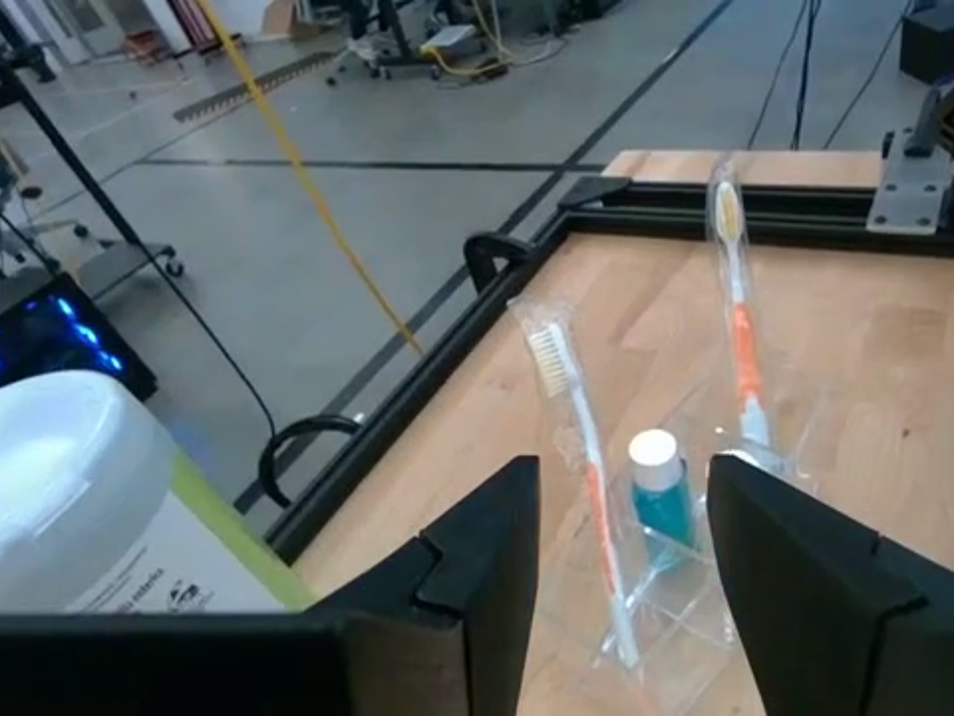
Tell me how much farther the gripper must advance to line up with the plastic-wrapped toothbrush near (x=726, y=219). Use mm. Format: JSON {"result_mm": 250}
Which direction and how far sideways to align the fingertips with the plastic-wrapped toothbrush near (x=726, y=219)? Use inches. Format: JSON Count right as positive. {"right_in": 3.0}
